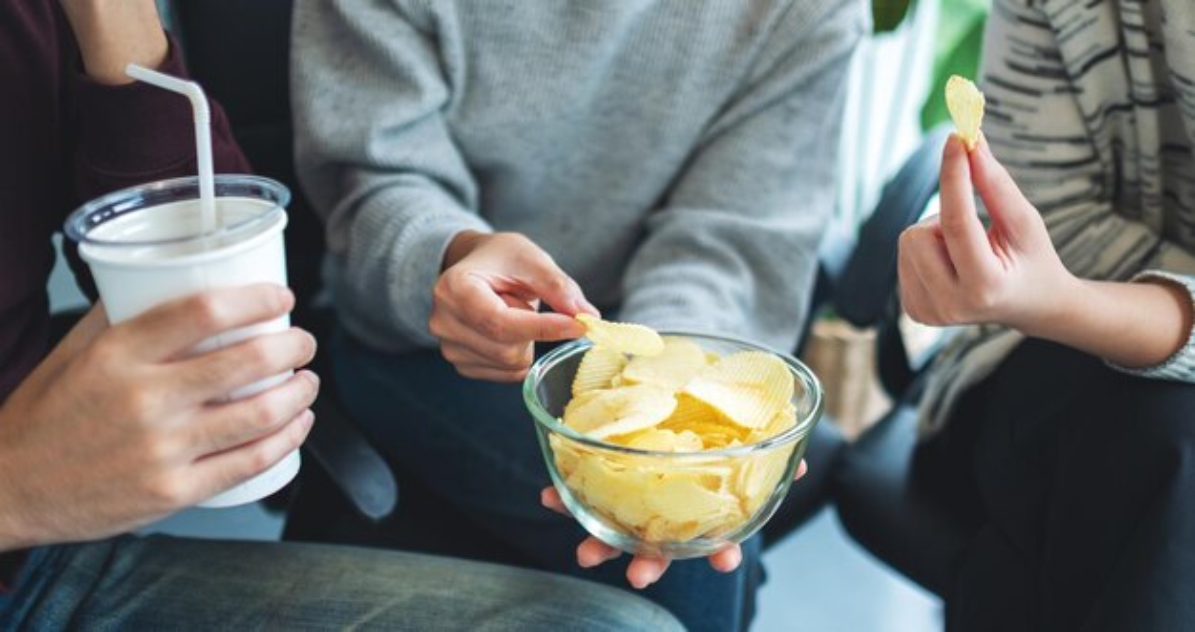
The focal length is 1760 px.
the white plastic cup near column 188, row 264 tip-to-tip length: 5.3 inches
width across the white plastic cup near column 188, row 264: 3.2 inches
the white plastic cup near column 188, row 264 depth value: 27.8 inches
